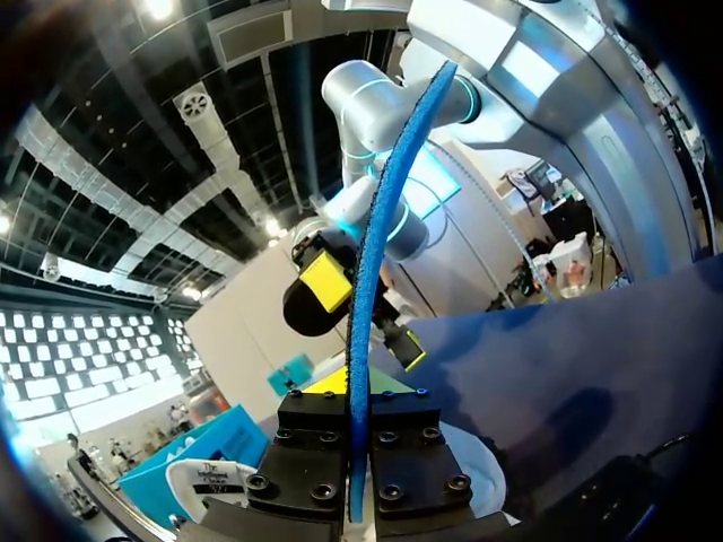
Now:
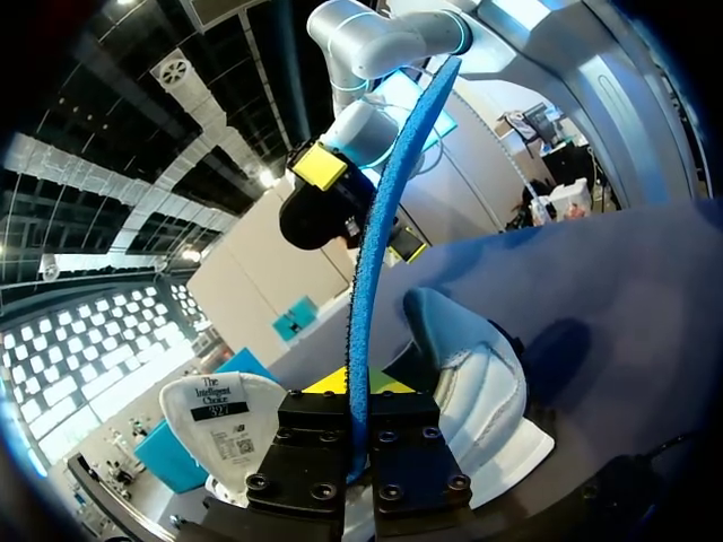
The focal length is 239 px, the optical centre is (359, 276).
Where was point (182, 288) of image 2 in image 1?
[179, 323]
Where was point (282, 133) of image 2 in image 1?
[292, 184]
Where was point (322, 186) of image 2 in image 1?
[328, 308]
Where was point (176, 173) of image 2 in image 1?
[186, 208]
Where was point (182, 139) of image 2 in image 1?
[195, 175]
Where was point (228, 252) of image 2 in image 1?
[229, 298]
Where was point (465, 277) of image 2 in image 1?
[464, 358]
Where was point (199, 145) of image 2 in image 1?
[211, 184]
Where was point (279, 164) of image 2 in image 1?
[286, 215]
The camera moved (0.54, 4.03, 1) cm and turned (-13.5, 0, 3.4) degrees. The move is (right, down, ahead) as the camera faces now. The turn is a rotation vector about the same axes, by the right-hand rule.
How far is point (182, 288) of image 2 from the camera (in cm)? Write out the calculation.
In image 1: (179, 323)
Lens distortion: too large to triangulate
Estimated depth ~ 555.5 cm
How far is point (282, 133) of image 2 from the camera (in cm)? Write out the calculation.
In image 1: (292, 184)
Lens distortion: too large to triangulate
Estimated depth ~ 460.0 cm
